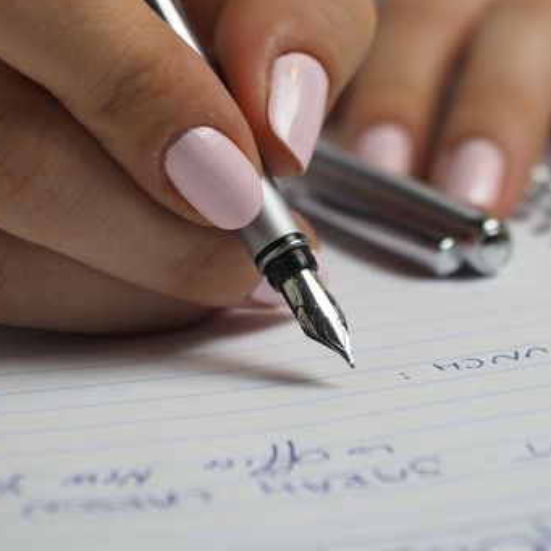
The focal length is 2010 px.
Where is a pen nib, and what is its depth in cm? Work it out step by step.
Pixel: (317, 312)
Edges: (293, 275), (354, 367)
Apparent span = √((354 - 293)² + (367 - 275)²) = 110 px
Real span ≈ 1.6 cm
Depth = focal length · real span / apparent span = 2010 · 1.6 / 110 = 29.2 cm
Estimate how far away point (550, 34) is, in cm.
41.3
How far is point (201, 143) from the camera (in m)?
0.280
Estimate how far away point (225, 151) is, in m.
0.282
